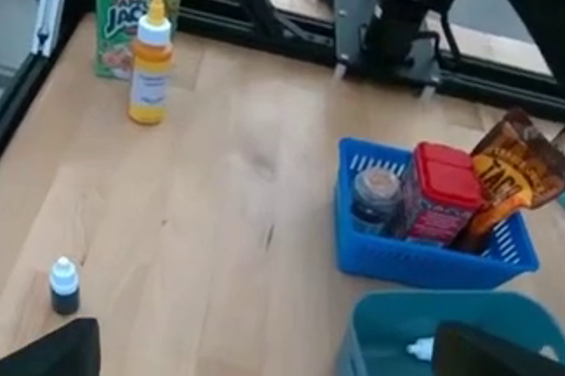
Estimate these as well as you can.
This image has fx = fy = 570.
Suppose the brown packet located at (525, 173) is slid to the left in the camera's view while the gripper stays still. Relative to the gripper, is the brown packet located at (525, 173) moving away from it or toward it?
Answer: Toward it
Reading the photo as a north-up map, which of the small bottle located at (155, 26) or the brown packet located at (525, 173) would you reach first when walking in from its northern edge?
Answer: The small bottle
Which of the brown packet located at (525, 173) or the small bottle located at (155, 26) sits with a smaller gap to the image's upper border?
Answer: The small bottle
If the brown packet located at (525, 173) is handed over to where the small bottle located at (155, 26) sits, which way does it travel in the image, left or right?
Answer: Left
